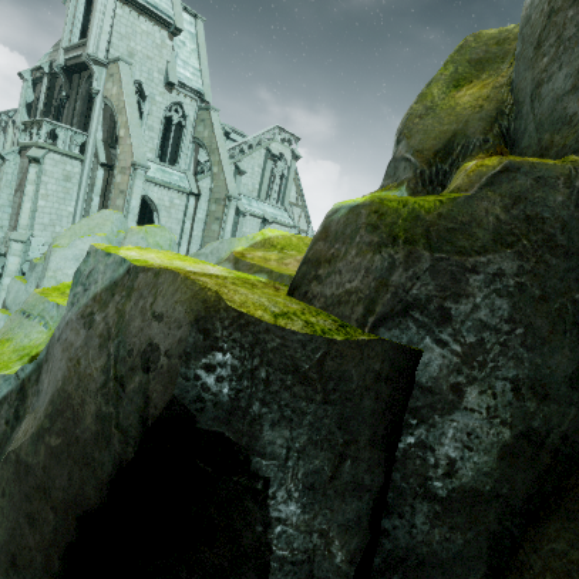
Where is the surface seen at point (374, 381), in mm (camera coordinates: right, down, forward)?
(400, 439, 2212)

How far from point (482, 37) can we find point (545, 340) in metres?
3.20

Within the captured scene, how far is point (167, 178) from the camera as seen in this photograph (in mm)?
29199

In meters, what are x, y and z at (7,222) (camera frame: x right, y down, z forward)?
(-16.44, -3.91, 25.47)

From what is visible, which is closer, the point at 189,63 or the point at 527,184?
the point at 527,184

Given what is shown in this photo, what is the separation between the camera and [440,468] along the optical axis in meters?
2.36

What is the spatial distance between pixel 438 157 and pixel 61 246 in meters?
21.4

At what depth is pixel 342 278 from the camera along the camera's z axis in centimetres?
256

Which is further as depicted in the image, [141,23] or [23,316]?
[141,23]

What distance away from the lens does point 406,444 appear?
2347 millimetres

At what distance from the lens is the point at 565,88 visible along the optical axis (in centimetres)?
272

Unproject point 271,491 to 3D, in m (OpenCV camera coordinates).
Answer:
(-0.09, 0.92, 2.10)

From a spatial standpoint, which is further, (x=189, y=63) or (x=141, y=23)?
(x=189, y=63)

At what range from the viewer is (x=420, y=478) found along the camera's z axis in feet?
7.74

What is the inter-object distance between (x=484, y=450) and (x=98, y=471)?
1912mm

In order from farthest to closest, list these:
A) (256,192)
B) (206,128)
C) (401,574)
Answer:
(256,192)
(206,128)
(401,574)

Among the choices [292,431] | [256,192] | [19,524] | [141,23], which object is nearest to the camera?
[292,431]

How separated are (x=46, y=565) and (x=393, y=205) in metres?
2.71

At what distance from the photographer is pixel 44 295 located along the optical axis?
4.71m

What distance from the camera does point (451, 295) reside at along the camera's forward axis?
2.31m

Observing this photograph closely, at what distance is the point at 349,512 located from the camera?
2196 mm

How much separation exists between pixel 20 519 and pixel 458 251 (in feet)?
9.46

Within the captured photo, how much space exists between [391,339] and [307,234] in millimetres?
47873
